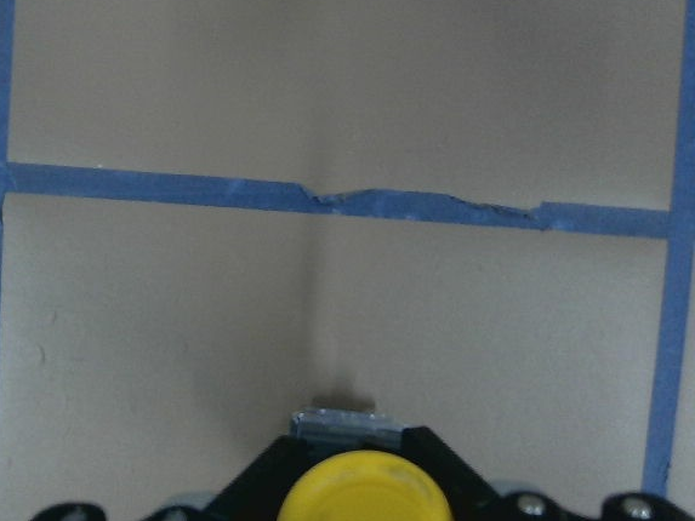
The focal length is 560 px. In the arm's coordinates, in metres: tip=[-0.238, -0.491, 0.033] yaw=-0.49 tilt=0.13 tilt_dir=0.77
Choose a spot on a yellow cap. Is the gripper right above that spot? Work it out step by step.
Yellow cap: at (366, 504)
Where the gripper would land: (350, 456)
Offset right in the picture ~ -0.001 m
Offset up in the picture ~ 0.003 m
Picture right, in the arm's axes = (cos(yaw), sin(yaw)) = (cos(-0.49), sin(-0.49)) = (0.882, -0.471)
Picture up, in the arm's axes = (-sin(yaw), cos(yaw)) = (0.471, 0.882)
Move = offset right * picture right + offset up * picture up = -0.001 * (0.882, -0.471) + 0.003 * (0.471, 0.882) = (0.001, 0.003) m
Target = tip + move = (-0.238, -0.491) + (0.001, 0.003) = (-0.237, -0.488) m
Distance to move = sqrt(0.001**2 + 0.003**2) = 0.003 m
Lined up (within 0.02 m)? 0.003 < 0.02, so yes
